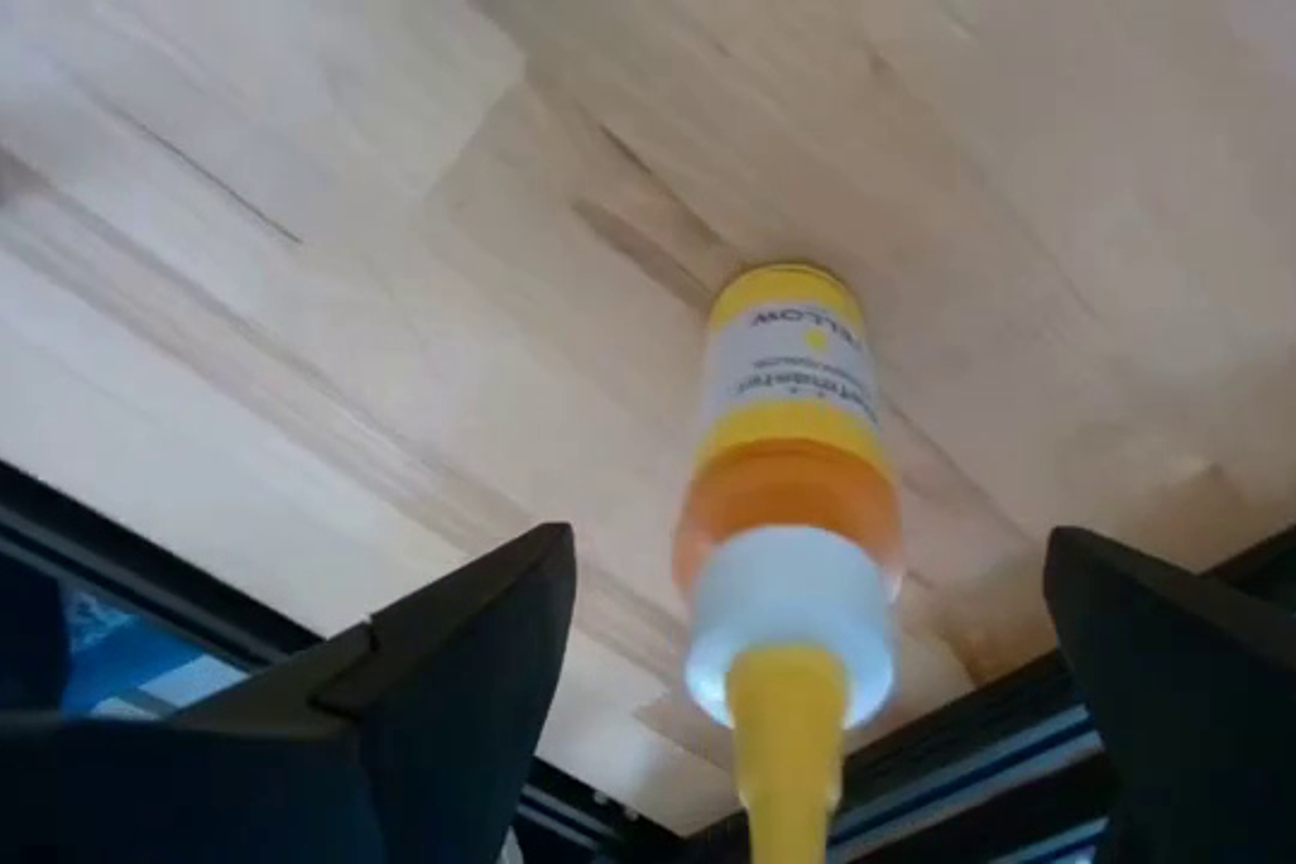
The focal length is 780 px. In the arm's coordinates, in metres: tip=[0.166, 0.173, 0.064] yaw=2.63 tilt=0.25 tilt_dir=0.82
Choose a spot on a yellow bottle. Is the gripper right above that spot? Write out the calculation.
Yellow bottle: at (786, 519)
Where the gripper would land: (820, 561)
Gap right in the picture ≈ -0.005 m
Gap up in the picture ≈ 0.009 m
Picture right, in the arm's axes = (cos(yaw), sin(yaw)) = (cos(2.63), sin(2.63)) = (-0.872, 0.490)
Picture up, in the arm's axes = (-sin(yaw), cos(yaw)) = (-0.490, -0.872)
Move = gap right × picture right + gap up × picture up = -0.005 × (-0.872, 0.490) + 0.009 × (-0.490, -0.872) = (0.000, -0.010) m
New position = tip + move = (0.166, 0.173) + (0.000, -0.010) = (0.166, 0.163) m
Length of the move = √(0.000² + (-0.010)²) = 0.010 m
Lined up (within 0.02 m)? 0.010 < 0.02, so yes
